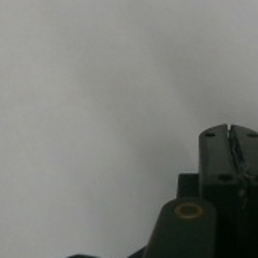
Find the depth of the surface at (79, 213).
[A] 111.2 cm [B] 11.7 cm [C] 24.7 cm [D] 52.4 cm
[B]
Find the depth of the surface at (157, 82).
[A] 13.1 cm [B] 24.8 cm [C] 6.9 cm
[A]
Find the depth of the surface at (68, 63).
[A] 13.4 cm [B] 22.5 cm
[A]
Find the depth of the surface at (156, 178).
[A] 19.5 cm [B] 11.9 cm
[B]
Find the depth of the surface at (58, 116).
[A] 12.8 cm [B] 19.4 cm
[A]
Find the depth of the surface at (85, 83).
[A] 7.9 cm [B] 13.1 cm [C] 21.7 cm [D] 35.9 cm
[B]
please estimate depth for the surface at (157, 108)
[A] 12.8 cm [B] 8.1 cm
[A]
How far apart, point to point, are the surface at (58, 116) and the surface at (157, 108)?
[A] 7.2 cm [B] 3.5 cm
[B]
